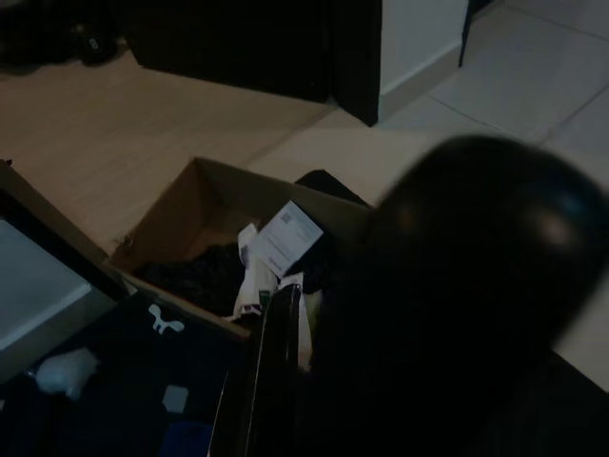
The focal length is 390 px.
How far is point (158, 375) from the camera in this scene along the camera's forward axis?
25.90 inches

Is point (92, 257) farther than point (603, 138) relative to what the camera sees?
No

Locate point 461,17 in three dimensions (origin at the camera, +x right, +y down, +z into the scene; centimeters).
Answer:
(39.2, -52.4, 94.1)

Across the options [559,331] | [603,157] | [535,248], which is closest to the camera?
[535,248]

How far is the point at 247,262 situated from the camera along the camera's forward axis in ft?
2.201

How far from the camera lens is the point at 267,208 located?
0.759 meters

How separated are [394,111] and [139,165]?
2.199ft

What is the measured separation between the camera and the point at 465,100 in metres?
0.976

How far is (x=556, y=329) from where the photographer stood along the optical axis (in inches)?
3.72

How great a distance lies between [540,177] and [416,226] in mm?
37

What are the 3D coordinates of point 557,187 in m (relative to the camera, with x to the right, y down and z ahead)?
(0.069, -0.012, 0.103)

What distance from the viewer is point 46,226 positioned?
0.566 m

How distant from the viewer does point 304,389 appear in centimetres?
8.5

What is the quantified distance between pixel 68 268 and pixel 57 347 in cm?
17.3

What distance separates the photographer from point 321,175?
0.881 metres

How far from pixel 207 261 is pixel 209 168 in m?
0.177

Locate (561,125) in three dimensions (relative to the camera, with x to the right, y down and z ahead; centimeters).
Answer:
(60.6, -24.4, 88.9)

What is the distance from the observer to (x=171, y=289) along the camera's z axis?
65.7cm

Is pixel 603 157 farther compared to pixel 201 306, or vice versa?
pixel 603 157

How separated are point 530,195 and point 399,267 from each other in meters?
0.034

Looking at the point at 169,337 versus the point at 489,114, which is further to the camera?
the point at 489,114

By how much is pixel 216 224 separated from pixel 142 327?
247 mm

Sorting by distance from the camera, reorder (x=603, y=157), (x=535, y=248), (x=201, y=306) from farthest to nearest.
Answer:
(x=603, y=157)
(x=201, y=306)
(x=535, y=248)
